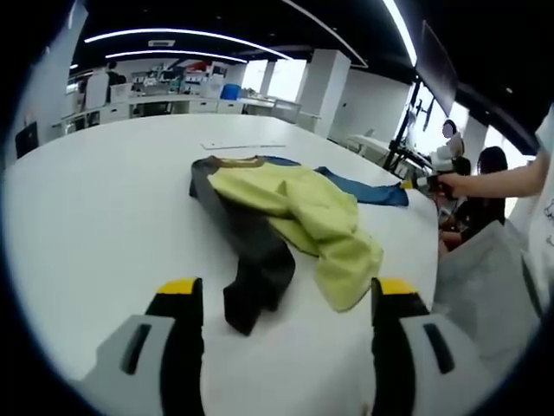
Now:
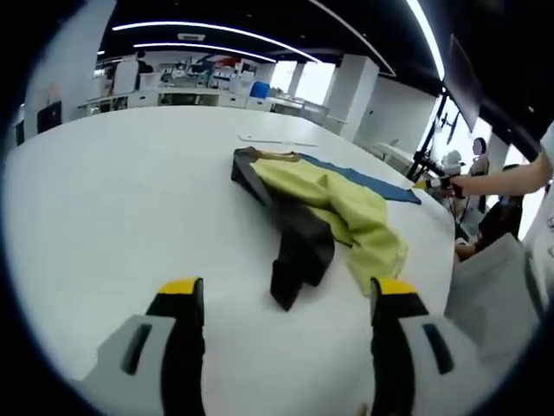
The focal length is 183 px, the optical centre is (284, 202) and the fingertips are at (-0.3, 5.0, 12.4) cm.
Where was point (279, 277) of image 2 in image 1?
[232, 305]
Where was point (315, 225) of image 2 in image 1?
[271, 244]
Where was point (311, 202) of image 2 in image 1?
[271, 212]
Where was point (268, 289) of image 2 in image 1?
[223, 315]
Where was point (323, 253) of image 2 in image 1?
[277, 275]
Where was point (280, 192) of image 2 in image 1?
[238, 205]
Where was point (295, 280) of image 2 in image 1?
[249, 306]
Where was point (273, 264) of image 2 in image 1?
[224, 292]
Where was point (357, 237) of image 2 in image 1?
[322, 247]
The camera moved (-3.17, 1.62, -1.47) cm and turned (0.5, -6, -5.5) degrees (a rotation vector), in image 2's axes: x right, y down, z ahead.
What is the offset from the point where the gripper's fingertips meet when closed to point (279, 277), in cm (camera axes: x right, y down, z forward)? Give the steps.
In image 1: (232, 305)
Lens distortion: too large to triangulate
Estimated depth ≈ 14.2 cm
Right of the camera ≈ -0.5 cm
Down from the camera ≈ 6.2 cm
From the fingertips = (right, down, depth) − fingertips = (-0.5, 6.2, 14.2) − (-0.3, 5.0, 12.4) = (-0.2, 1.2, 1.8) cm
Between the fingers? no
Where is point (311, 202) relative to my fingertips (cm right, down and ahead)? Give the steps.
In image 1: (271, 212)
Lens distortion: small
Corrected for the turn = (271, 212) rotated by (-0.5, 6, 5.5) degrees = (289, 213)
Disparity in x = 289 − 311 = -22 px
Pixels from centre = 289 − 284 = 5 px
Depth = (focal length × move right − pixels from centre × move ahead) ÷ disparity = (183 × (-3.17) − 5 × (-1.47)) ÷ (-22) = (-580.11 − (-7.35)) ÷ (-22) = -572.76 ÷ (-22) = 26.0 cm
Right of the camera = (x − centre x) × depth ÷ focal length = (311 − 284) × 26.0 ÷ 183 = 3.8 cm
Down from the camera = (y − centre y) × depth ÷ focal length = (202 − 202) × 26.0 ÷ 183 = 0.0 cm
From the fingertips = (right, down, depth) − fingertips = (3.8, 0.0, 26.0) − (-0.3, 5.0, 12.4) = (4.1, -5.0, 13.6) cm
Between the fingers? no
